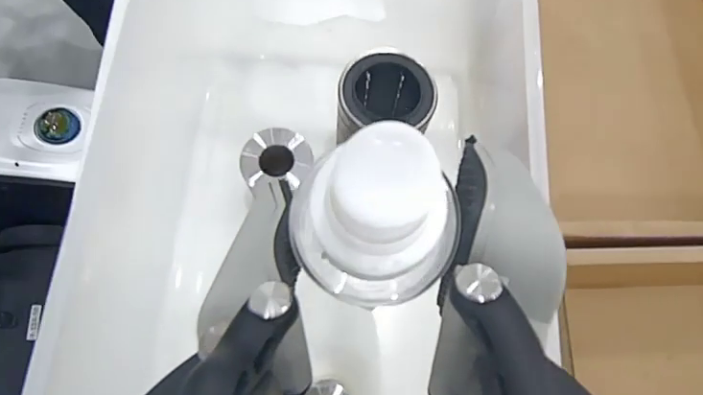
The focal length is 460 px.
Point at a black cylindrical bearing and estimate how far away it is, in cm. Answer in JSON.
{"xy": [386, 93], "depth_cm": 25.2}
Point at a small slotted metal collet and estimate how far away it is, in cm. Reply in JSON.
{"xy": [274, 159], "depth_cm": 23.9}
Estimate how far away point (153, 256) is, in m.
0.25
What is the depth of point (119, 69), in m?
0.20
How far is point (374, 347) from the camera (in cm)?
26.1
